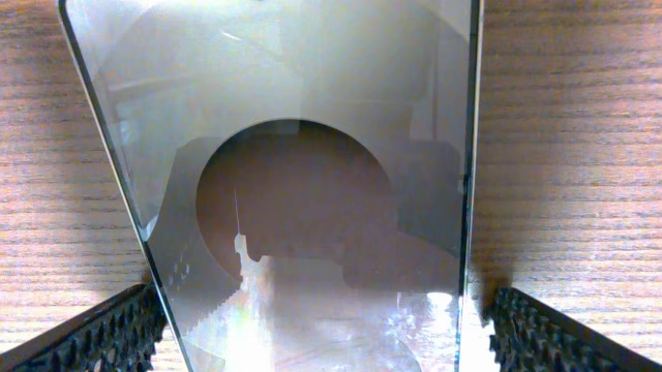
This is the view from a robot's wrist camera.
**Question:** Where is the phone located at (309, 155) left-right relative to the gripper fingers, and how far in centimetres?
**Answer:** Left: 0.4 centimetres

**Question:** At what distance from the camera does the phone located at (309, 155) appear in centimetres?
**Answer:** About 7.2 centimetres

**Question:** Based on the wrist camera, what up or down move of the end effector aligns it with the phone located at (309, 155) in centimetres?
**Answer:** Up: 4.6 centimetres

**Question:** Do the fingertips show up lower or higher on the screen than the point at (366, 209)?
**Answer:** Lower

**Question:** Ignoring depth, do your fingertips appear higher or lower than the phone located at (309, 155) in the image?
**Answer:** Lower

